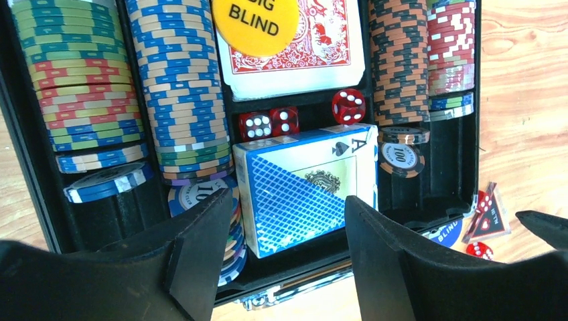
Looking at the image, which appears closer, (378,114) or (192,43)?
(192,43)

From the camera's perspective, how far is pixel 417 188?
23.5 cm

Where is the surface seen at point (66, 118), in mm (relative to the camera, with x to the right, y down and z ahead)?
(-95, -19, 122)

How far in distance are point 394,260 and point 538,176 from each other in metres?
0.371

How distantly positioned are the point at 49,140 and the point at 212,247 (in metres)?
0.095

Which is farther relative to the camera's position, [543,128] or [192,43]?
[543,128]

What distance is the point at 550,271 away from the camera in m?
0.036

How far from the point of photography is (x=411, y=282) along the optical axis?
0.067m

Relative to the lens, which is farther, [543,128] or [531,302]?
[543,128]

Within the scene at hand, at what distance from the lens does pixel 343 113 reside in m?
0.192

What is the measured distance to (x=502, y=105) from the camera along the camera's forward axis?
29.4 cm

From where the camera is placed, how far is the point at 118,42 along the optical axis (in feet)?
0.442

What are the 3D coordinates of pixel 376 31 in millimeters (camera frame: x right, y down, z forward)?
(57, -87, 189)

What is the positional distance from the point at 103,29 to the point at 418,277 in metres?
0.152

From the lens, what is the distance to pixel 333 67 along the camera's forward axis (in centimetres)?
18.3

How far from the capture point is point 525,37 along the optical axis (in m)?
0.290

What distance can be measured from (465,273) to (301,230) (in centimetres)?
13.4
